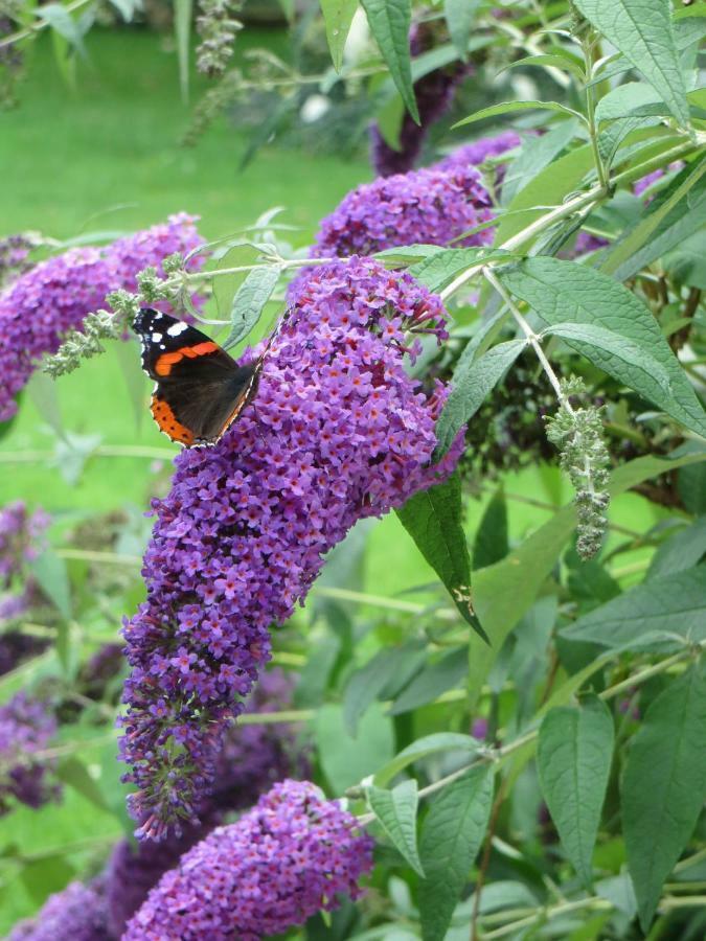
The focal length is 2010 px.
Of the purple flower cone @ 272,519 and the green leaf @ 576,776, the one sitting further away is the green leaf.
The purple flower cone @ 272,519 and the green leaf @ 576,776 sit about 14.0 cm from each other.
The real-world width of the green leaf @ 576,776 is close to 2.0 cm.
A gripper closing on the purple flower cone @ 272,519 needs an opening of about 4.6 cm.
